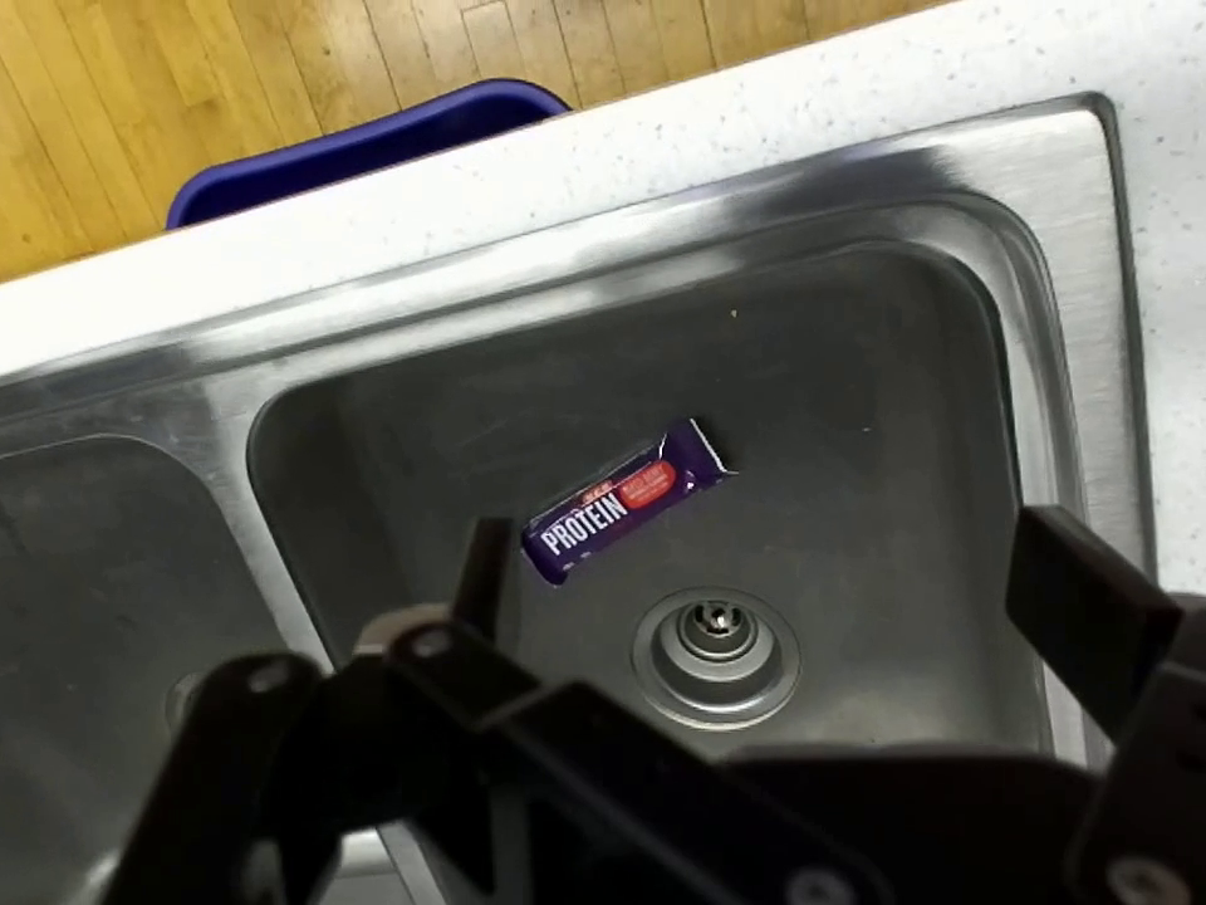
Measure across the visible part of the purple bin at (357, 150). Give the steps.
Actual size ≈ 33.9 cm
Opposite edges: (172, 202), (548, 90)
Size in the image = √((548 - 172)² + (202 - 90)²) = 392 px
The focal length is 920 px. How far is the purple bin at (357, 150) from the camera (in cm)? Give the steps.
Distance from the camera = focal length · actual size / size in the image = 920 · 33.9 / 392 = 79.6 cm
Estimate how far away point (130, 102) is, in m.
1.262
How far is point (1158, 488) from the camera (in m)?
0.392
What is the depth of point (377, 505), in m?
0.574
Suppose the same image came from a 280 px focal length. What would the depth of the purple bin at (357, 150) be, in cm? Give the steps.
Distance from the camera = focal length · actual size / size in the image = 280 · 33.9 / 392 = 24.2 cm
